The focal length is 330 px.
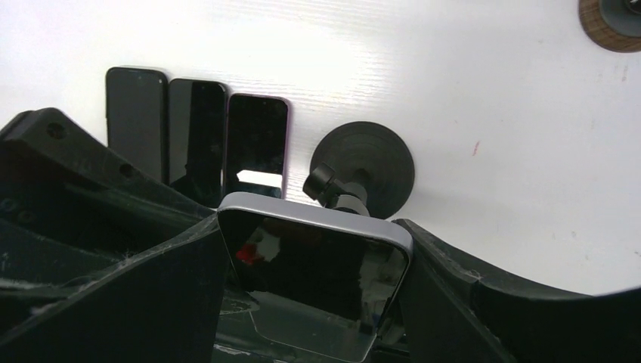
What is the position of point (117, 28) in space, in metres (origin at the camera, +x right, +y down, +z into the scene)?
(-0.231, -0.175, 0.372)

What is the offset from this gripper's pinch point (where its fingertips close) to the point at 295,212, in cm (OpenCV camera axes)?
(-0.5, -0.7, -3.9)

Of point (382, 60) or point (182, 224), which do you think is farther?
point (382, 60)

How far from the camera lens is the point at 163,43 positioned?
0.367 metres

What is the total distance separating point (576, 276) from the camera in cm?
34.9

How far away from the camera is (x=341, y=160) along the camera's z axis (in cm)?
35.3

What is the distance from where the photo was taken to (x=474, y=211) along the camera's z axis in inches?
13.85

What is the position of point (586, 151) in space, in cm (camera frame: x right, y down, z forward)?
(27.1, -2.9, 32.5)

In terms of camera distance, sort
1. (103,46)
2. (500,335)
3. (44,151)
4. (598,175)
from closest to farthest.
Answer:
1. (500,335)
2. (44,151)
3. (598,175)
4. (103,46)

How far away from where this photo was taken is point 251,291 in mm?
143

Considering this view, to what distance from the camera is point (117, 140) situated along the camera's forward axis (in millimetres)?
388

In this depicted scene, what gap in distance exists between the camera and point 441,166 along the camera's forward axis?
0.348 m

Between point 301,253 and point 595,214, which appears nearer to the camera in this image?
point 301,253

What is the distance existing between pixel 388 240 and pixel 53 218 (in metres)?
0.147

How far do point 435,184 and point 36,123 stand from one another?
12.95 inches

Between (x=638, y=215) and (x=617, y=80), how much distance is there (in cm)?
13.8

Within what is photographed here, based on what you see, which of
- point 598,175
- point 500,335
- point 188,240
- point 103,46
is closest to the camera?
point 500,335

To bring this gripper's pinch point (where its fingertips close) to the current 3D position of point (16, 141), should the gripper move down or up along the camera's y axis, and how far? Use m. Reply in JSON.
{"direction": "up", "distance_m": 0.034}

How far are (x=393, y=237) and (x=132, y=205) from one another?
12.0cm

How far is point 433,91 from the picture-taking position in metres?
0.335

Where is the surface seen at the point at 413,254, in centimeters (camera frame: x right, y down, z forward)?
(3.3, 2.6, 11.4)

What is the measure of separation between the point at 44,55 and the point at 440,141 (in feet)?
1.566

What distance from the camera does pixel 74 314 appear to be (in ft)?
0.164

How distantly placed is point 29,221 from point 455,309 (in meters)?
0.166

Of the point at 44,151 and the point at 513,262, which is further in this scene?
the point at 513,262

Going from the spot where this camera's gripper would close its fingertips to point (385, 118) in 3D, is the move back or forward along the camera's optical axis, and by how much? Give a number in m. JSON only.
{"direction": "forward", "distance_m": 0.198}

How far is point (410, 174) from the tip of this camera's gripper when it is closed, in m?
0.221
